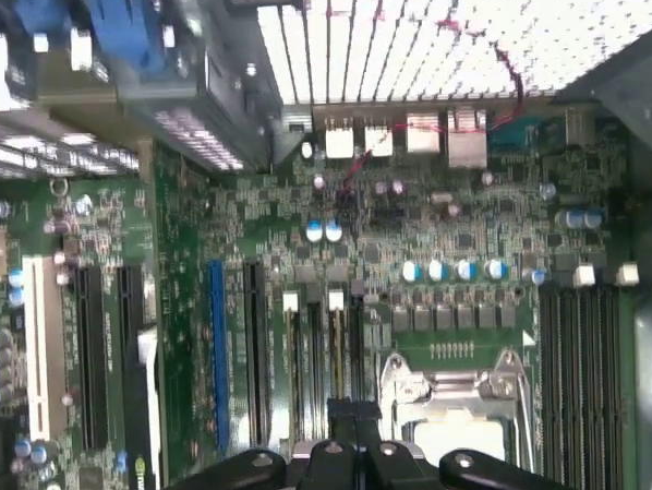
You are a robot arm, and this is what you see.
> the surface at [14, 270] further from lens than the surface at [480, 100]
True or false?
True.
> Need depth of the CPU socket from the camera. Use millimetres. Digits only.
206
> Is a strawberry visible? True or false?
False.
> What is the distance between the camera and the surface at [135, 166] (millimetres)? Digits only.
196
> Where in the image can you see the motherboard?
[413, 220]
